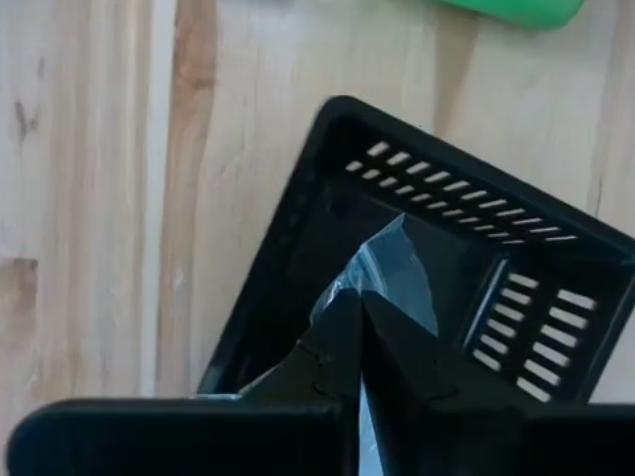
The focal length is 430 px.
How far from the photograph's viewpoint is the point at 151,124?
156 mm

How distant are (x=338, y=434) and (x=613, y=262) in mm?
142

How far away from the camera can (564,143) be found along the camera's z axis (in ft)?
0.608

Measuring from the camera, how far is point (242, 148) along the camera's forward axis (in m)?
0.162

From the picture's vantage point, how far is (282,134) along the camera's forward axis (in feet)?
0.539

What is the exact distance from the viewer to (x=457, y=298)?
18.0 cm

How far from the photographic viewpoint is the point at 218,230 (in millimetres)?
164

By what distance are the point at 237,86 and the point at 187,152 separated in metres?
0.031

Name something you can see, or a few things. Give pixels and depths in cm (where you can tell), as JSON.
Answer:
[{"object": "clear packet", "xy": [392, 275]}, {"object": "black tray", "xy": [578, 277], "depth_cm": 14.9}]

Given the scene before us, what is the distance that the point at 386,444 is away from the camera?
0.076 m

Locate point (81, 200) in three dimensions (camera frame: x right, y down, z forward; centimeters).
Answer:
(-8.5, -1.4, 15.4)

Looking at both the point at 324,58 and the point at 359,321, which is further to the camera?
the point at 324,58

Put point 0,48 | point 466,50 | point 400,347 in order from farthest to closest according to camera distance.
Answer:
point 466,50 → point 0,48 → point 400,347

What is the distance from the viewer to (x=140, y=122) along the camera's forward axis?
155mm

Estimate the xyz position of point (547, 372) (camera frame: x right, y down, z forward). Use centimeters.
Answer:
(8.4, 4.9, 15.5)

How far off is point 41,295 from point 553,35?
227 millimetres

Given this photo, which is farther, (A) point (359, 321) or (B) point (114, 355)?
(B) point (114, 355)

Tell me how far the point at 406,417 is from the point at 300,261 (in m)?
0.108
